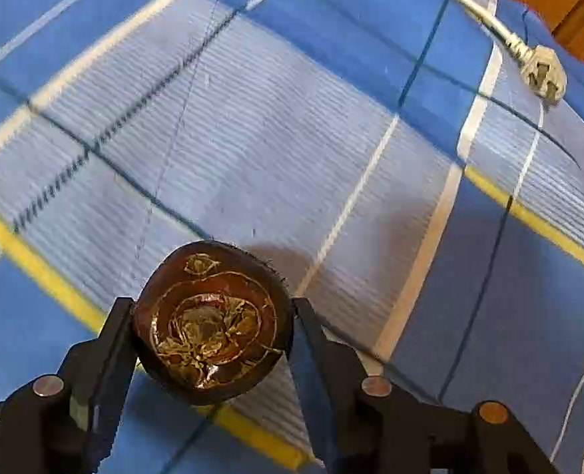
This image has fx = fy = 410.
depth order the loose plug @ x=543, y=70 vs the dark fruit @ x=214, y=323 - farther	The loose plug.
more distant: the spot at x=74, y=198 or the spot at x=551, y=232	The spot at x=551, y=232.
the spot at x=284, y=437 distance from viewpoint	132mm.
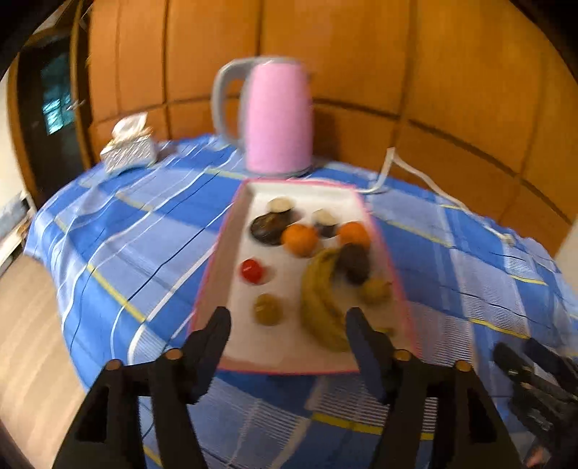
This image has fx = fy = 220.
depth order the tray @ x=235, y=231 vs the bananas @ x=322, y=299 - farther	The tray.
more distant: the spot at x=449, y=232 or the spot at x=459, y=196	The spot at x=459, y=196.
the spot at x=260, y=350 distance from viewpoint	179mm.
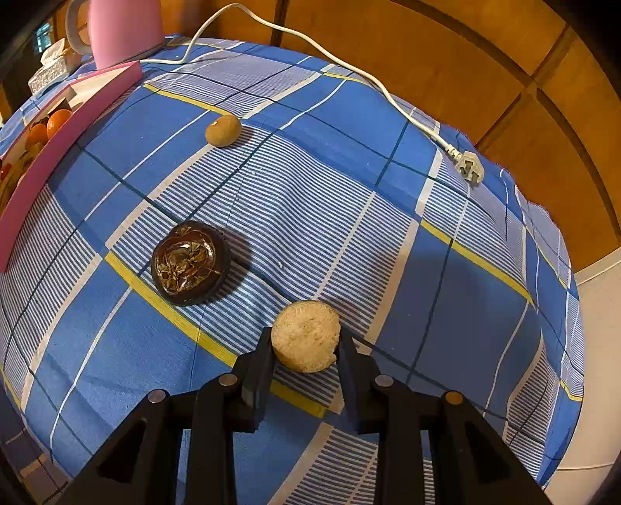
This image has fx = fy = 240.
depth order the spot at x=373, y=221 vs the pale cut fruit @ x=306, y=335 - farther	The spot at x=373, y=221.
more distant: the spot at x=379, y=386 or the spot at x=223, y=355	The spot at x=223, y=355.
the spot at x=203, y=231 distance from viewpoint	113mm.
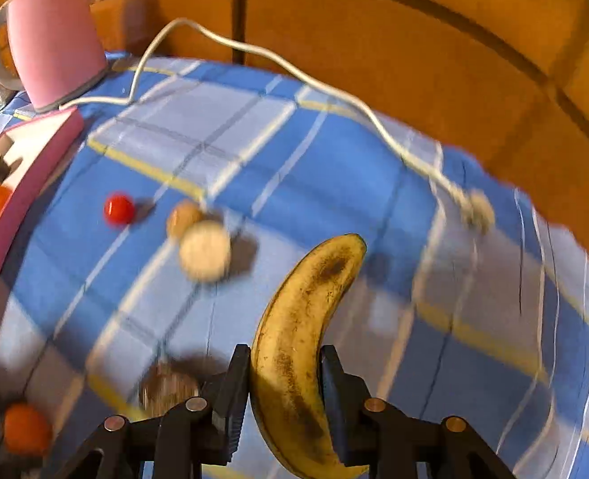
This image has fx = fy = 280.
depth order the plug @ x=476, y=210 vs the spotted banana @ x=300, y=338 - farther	The plug.
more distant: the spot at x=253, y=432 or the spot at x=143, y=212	The spot at x=143, y=212.
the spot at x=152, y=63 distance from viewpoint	315mm.
